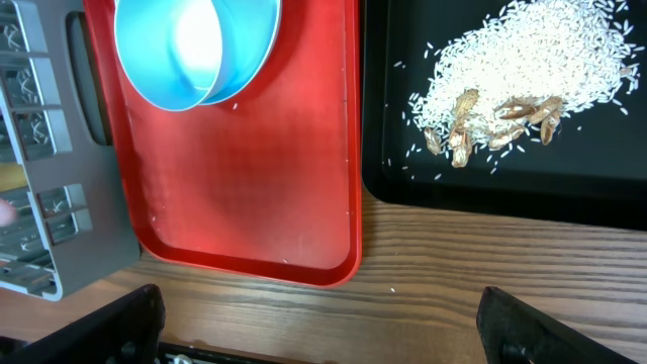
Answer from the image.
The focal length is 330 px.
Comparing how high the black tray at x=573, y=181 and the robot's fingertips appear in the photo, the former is higher.
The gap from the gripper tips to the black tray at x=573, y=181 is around 253 mm.
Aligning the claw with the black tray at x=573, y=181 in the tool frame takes 195 mm right and 33 mm down.
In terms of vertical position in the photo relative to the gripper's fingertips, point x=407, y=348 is further down.
